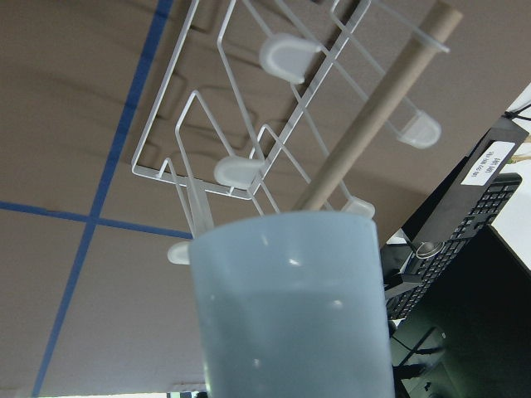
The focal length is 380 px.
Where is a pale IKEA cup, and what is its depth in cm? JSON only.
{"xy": [288, 282], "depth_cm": 10.3}
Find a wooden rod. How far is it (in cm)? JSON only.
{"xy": [443, 16], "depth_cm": 16.4}
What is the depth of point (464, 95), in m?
0.427
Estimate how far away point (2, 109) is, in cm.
30.8
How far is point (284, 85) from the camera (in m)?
0.358
